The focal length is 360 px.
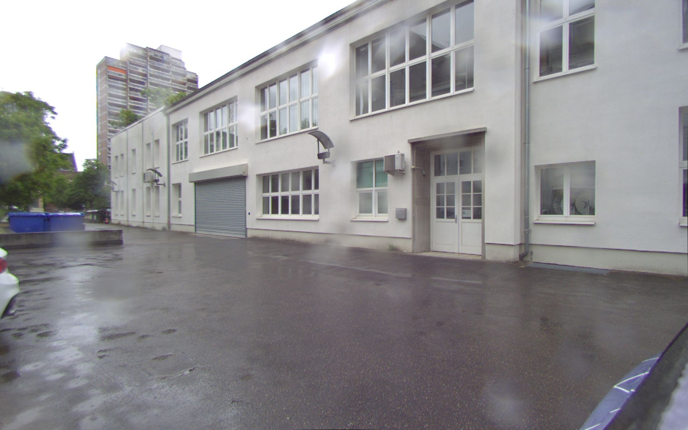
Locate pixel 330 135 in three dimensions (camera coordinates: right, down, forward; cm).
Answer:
(-35, -287, 1406)

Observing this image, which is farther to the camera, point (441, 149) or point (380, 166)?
point (380, 166)

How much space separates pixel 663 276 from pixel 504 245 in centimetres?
316

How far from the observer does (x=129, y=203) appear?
107ft

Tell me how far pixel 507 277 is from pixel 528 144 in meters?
3.44

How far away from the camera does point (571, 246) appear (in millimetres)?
8916

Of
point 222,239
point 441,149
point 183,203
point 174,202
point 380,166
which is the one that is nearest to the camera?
point 441,149

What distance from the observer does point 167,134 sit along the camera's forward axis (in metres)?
26.1

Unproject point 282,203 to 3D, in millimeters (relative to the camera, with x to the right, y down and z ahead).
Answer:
(-3221, -386, 20075)

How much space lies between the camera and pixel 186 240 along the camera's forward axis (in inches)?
668

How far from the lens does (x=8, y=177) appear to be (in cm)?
1883

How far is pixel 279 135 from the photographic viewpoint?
16.3 m

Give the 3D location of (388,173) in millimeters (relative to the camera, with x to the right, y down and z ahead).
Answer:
(1661, -1214, 12025)

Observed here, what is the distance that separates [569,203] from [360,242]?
6.58 meters

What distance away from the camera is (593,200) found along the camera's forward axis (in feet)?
30.9

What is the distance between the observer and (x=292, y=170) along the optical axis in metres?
16.4

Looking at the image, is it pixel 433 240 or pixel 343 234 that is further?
pixel 343 234

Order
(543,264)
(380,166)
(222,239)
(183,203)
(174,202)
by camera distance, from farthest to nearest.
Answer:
(174,202)
(183,203)
(222,239)
(380,166)
(543,264)

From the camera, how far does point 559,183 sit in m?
12.8

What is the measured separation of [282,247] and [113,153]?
3193 cm

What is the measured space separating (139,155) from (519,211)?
99.6ft

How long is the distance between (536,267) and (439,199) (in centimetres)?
451

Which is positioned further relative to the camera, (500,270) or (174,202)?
(174,202)
